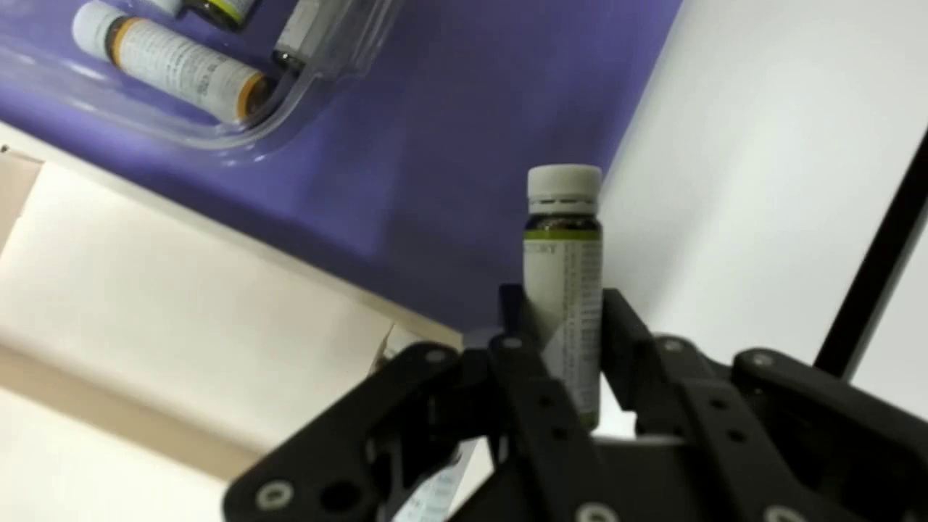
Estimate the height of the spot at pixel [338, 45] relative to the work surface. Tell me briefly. Measured up from the work surface, the spot at pixel [338, 45] is at 0.019 m.
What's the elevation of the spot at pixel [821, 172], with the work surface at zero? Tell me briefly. Relative to the work surface, the height of the spot at pixel [821, 172] is 0.000 m.
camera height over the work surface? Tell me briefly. The camera is 0.231 m above the work surface.
